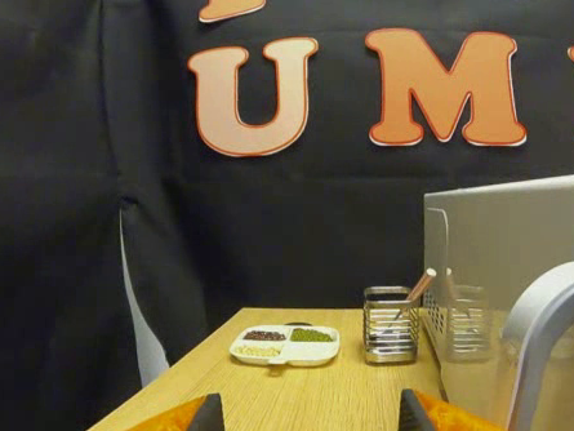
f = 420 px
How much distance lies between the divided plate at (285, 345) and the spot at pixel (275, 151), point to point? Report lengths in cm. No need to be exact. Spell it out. Fifty-two centimetres.
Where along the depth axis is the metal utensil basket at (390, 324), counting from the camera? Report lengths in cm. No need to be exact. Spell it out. Fifty-six centimetres.
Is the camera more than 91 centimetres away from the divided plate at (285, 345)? No.
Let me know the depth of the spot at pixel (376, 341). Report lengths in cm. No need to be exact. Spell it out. Fifty-six centimetres.
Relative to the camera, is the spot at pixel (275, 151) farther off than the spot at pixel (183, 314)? No.
